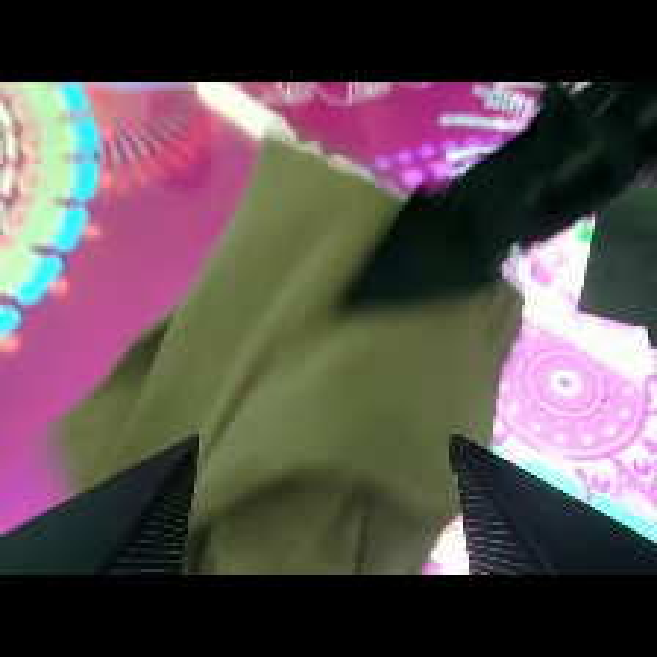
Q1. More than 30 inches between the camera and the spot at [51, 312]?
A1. No

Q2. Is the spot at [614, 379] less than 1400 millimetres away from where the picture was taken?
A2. Yes

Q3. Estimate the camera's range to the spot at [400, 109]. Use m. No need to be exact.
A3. 0.72 metres

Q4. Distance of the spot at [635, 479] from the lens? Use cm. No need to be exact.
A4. 51 centimetres

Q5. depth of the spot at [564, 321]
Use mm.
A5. 581 millimetres

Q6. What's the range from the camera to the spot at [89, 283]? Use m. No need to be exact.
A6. 0.61 metres

